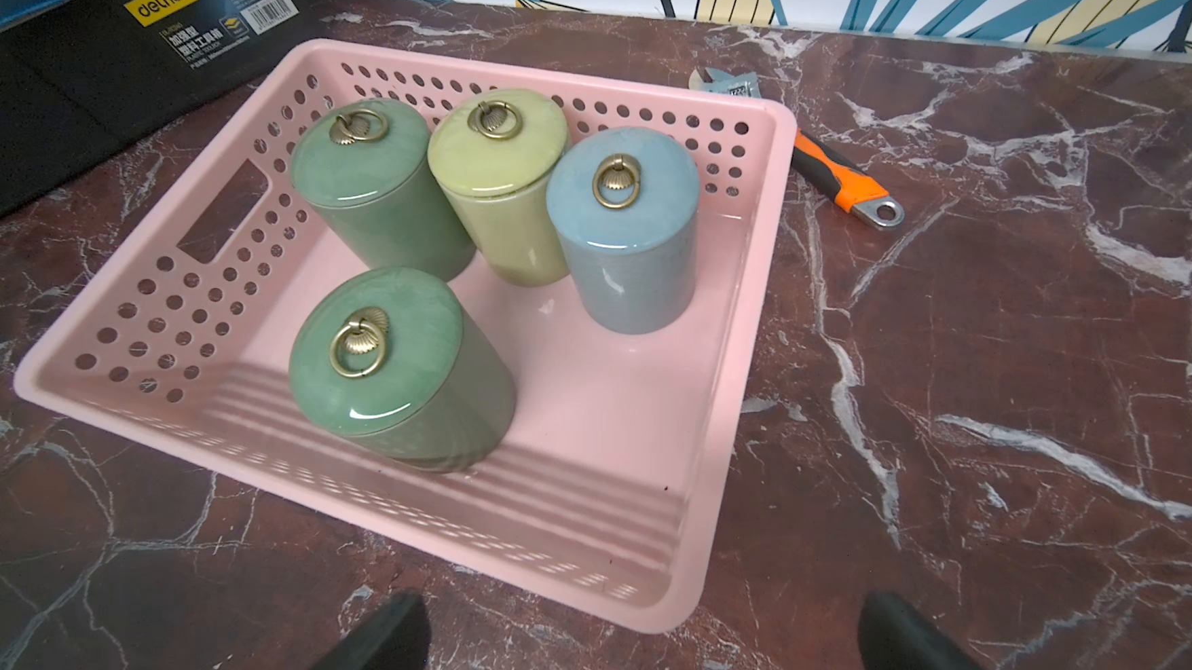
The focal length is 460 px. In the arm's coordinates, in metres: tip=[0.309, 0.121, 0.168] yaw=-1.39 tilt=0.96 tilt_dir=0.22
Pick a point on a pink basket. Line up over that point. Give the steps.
Pink basket: pixel (749, 307)
Going straight down, the gripper lands at: (654, 618)
Gap right in the picture ≈ 0.044 m
Gap up in the picture ≈ 0.116 m
Picture right, in the arm's axes = (cos(yaw), sin(yaw)) = (cos(-1.39), sin(-1.39)) = (0.180, -0.984)
Picture up, in the arm's axes = (-sin(yaw), cos(yaw)) = (0.984, 0.180)
Move = gap right * picture right + gap up * picture up = 0.044 * (0.180, -0.984) + 0.116 * (0.984, 0.180) = (0.122, -0.022) m
New position = tip + move = (0.309, 0.121) + (0.122, -0.022) = (0.431, 0.099) m
Length of the move = sqrt(0.122^2 + (-0.022)^2) = 0.124 m
Lined up before moving (within 0.02 m)? 0.124 >= 0.02, so no
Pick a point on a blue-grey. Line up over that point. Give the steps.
Blue-grey: pixel (625, 229)
Going straight down, the gripper lands at: (654, 618)
Gap right in the picture ≈ -0.013 m
Gap up in the picture ≈ 0.154 m
Picture right, in the arm's axes = (cos(yaw), sin(yaw)) = (cos(-1.39), sin(-1.39)) = (0.180, -0.984)
Picture up, in the arm's axes = (-sin(yaw), cos(yaw)) = (0.984, 0.180)
Move = gap right * picture right + gap up * picture up = -0.013 * (0.180, -0.984) + 0.154 * (0.984, 0.180) = (0.149, 0.041) m
New position = tip + move = (0.309, 0.121) + (0.149, 0.041) = (0.458, 0.162) m
Length of the move = sqrt(0.149^2 + 0.041^2) = 0.155 m
Lined up before moving (within 0.02 m)? 0.155 >= 0.02, so no
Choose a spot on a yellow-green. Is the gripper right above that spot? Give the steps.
Yellow-green: pixel (501, 172)
Going straight down, the gripper lands at: (654, 618)
Gap right in the picture ≈ -0.079 m
Gap up in the picture ≈ 0.192 m
Picture right, in the arm's axes = (cos(yaw), sin(yaw)) = (cos(-1.39), sin(-1.39)) = (0.180, -0.984)
Picture up, in the arm's axes = (-sin(yaw), cos(yaw)) = (0.984, 0.180)
Move = gap right * picture right + gap up * picture up = -0.079 * (0.180, -0.984) + 0.192 * (0.984, 0.180) = (0.175, 0.112) m
New position = tip + move = (0.309, 0.121) + (0.175, 0.112) = (0.484, 0.233) m
Length of the move = sqrt(0.175^2 + 0.112^2) = 0.208 m
Lined up (within 0.02 m)? 0.208 >= 0.02, so no
